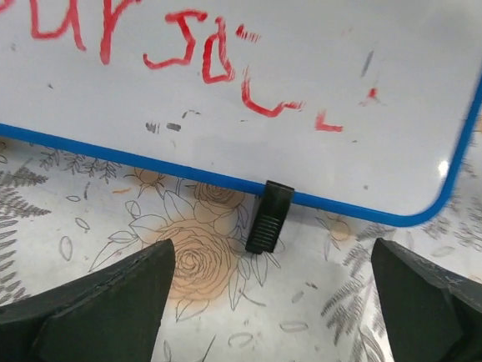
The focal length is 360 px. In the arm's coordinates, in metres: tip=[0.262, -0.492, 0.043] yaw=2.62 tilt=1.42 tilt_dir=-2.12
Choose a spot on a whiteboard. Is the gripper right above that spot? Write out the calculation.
Whiteboard: pixel (314, 95)
Going straight down, the gripper lands at: (263, 272)
Offset right in the picture ≈ 0.015 m
Offset up in the picture ≈ 0.060 m
Picture right, in the arm's axes = (cos(yaw), sin(yaw)) = (cos(2.62), sin(2.62)) = (-0.867, 0.498)
Picture up, in the arm's axes = (-sin(yaw), cos(yaw)) = (-0.498, -0.867)
Move = offset right × picture right + offset up × picture up = 0.015 × (-0.867, 0.498) + 0.060 × (-0.498, -0.867) = (-0.043, -0.045) m
New position = tip + move = (0.262, -0.492) + (-0.043, -0.045) = (0.219, -0.537) m
Distance to move = √((-0.043)² + (-0.045)²) = 0.062 m
Lined up (within 0.02 m)? 0.062 ≥ 0.02, so no
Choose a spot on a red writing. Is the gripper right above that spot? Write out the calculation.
Red writing: pixel (72, 21)
Going straight down, the gripper lands at: (263, 272)
Offset right in the picture ≈ -0.090 m
Offset up in the picture ≈ 0.083 m
Picture right, in the arm's axes = (cos(yaw), sin(yaw)) = (cos(2.62), sin(2.62)) = (-0.867, 0.498)
Picture up, in the arm's axes = (-sin(yaw), cos(yaw)) = (-0.498, -0.867)
Move = offset right × picture right + offset up × picture up = -0.090 × (-0.867, 0.498) + 0.083 × (-0.498, -0.867) = (0.037, -0.117) m
New position = tip + move = (0.262, -0.492) + (0.037, -0.117) = (0.299, -0.609) m
Distance to move = √(0.037² + (-0.117)²) = 0.123 m
Lined up (within 0.02 m)? 0.123 ≥ 0.02, so no
